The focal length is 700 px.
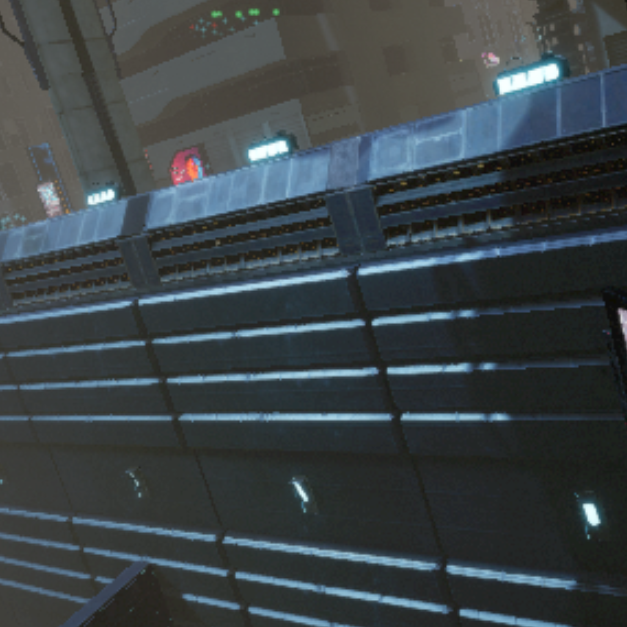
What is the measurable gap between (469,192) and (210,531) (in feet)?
36.6

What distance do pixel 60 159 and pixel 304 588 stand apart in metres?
40.0

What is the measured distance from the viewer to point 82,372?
18.4 metres

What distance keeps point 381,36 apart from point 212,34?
754cm

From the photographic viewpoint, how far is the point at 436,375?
1217 centimetres

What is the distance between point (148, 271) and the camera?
16.2 meters

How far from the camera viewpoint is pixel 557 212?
10246mm

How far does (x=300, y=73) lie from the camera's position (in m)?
26.6

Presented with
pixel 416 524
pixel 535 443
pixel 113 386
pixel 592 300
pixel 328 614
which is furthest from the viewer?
pixel 113 386

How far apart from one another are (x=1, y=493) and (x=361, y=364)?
51.0ft

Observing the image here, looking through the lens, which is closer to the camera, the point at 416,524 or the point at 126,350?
the point at 416,524

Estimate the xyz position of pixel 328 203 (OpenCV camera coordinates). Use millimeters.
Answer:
(321, -2046, 12605)

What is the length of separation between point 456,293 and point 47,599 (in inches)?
745

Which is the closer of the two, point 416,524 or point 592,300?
point 592,300

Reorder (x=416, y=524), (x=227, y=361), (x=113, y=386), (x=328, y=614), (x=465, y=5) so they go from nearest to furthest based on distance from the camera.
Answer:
(x=416, y=524) < (x=227, y=361) < (x=328, y=614) < (x=113, y=386) < (x=465, y=5)

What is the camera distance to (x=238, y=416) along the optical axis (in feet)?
51.5

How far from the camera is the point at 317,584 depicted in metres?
16.4

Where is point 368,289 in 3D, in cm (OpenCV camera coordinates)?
(101, -49, 1230)

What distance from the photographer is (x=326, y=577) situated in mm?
15945

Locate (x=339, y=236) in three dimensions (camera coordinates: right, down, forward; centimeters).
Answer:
(53, -146, 1275)

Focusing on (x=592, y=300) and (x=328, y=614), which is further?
(x=328, y=614)

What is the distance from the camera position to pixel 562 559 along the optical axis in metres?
12.4

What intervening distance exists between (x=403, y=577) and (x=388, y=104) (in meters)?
21.4
